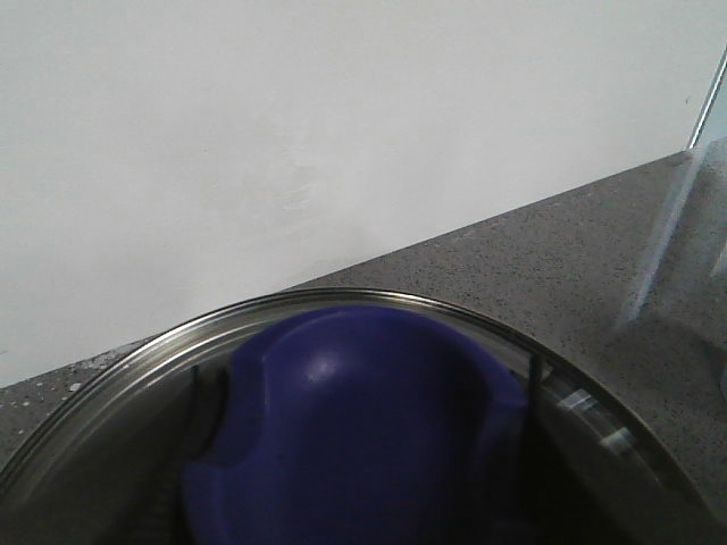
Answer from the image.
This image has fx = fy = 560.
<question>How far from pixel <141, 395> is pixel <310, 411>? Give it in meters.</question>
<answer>0.029</answer>
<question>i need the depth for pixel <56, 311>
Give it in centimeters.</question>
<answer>32.1</answer>
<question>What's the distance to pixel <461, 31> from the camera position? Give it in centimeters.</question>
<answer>37.8</answer>
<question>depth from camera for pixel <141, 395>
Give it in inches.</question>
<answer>3.7</answer>
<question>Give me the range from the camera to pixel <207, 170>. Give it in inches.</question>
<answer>12.8</answer>
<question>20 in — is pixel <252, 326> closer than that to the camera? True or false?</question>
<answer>True.</answer>
